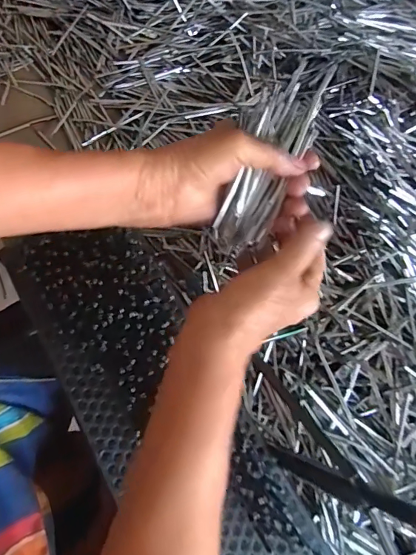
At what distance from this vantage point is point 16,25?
569mm

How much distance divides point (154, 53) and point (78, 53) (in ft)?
0.374

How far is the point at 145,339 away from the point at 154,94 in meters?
0.353

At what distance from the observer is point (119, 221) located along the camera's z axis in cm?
33.7

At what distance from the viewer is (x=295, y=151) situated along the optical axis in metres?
0.343

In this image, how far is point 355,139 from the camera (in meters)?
0.582

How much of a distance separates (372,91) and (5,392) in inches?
23.94

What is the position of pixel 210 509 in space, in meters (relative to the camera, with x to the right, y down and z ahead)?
(-0.003, 0.127, 0.302)

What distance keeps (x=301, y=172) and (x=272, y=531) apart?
0.317 metres

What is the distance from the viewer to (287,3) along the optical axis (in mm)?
605

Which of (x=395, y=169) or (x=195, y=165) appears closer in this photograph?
(x=195, y=165)

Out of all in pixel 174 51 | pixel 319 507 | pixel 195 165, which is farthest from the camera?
pixel 174 51

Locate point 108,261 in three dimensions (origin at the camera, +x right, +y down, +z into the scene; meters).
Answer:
(-0.099, -0.019, 0.435)

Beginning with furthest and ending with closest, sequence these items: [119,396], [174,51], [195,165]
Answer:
[174,51]
[119,396]
[195,165]

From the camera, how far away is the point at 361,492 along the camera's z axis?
0.329 m

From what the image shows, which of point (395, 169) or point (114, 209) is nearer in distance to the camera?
point (114, 209)

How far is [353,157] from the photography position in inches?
23.07

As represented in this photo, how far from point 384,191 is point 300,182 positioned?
259 millimetres

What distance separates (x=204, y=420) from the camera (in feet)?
0.996

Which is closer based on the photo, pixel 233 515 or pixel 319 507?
pixel 233 515

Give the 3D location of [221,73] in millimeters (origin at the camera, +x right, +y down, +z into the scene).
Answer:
(21, -302, 616)

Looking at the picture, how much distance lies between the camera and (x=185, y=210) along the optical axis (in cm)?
34.0

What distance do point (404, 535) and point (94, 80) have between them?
2.075ft
